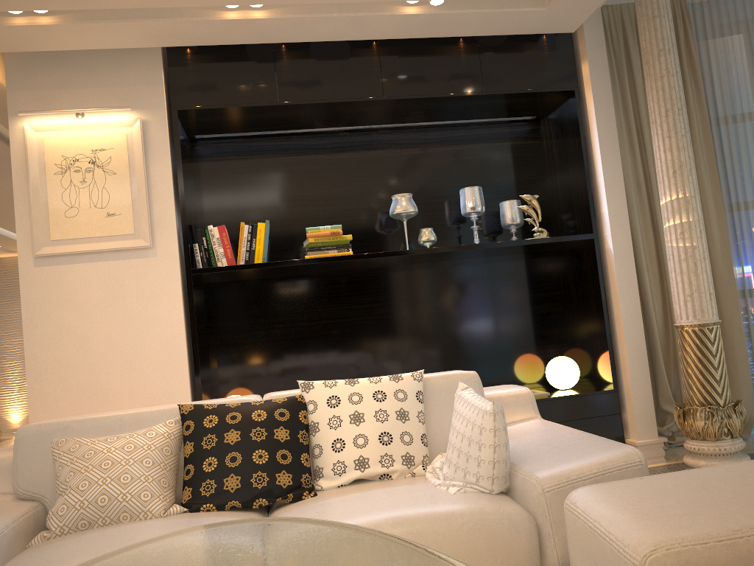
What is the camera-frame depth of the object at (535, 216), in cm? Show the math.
Edge pixels: (526, 194), (538, 238)
Actual size parallel to the image plane ≈ 28.6 cm
Apparent size = √((538 - 526)² + (238 - 194)²) = 46 px
Focal length ≈ 650 px
Depth = focal length · actual size / apparent size = 650 · 28.6 / 46 = 404.1 cm
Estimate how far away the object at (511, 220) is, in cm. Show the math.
Edge pixels: (508, 200), (515, 240)
Actual size parallel to the image plane ≈ 27.2 cm
Apparent size = √((515 - 508)² + (240 - 200)²) = 41 px
Depth = focal length · actual size / apparent size = 650 · 27.2 / 41 = 431.2 cm
